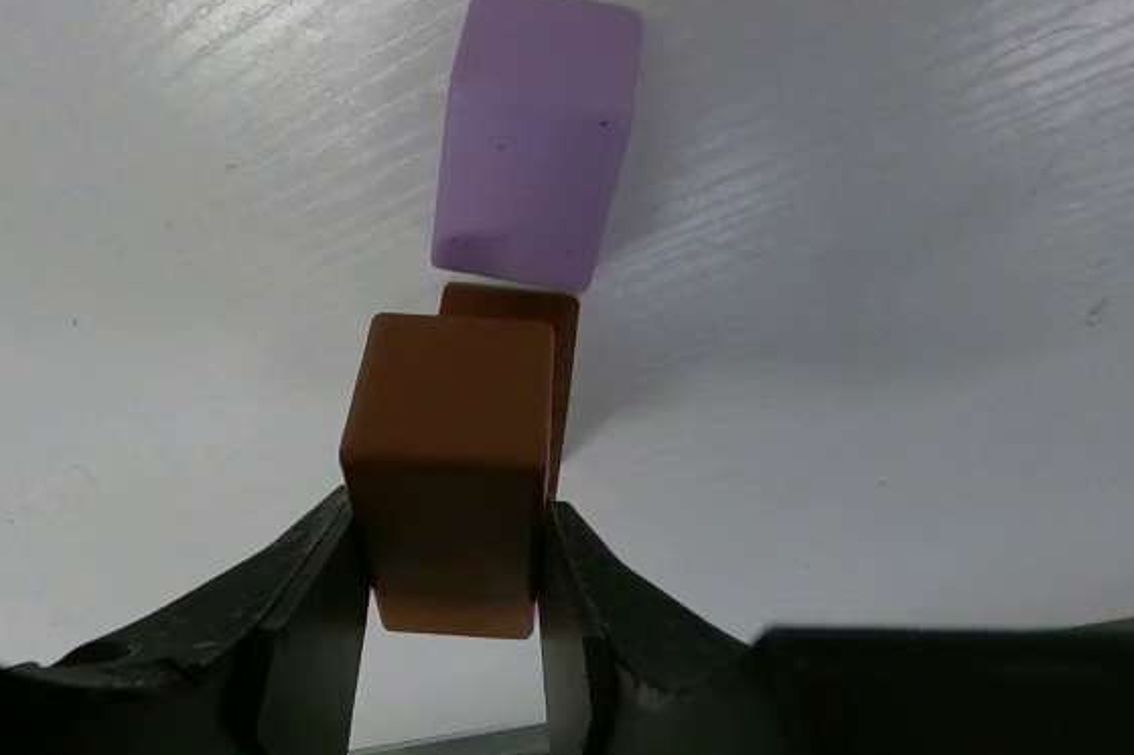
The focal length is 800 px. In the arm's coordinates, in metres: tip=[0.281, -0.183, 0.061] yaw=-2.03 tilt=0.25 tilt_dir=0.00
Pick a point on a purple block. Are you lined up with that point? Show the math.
Purple block: at (546, 67)
Where the gripper would land: (452, 508)
Error right in the picture ≈ 0.013 m
Error up in the picture ≈ 0.071 m
Picture right, in the arm's axes = (cos(yaw), sin(yaw)) = (cos(-2.03), sin(-2.03)) = (-0.443, -0.896)
Picture up, in the arm's axes = (-sin(yaw), cos(yaw)) = (0.896, -0.443)
Move = error right · picture right + error up · picture up = 0.013 · (-0.443, -0.896) + 0.071 · (0.896, -0.443) = (0.058, -0.043) m
Target = tip + move = (0.281, -0.183) + (0.058, -0.043) = (0.339, -0.226) m
Distance to move = √(0.058² + (-0.043)²) = 0.072 m
Lined up (within 0.02 m)? 0.072 ≥ 0.02, so no
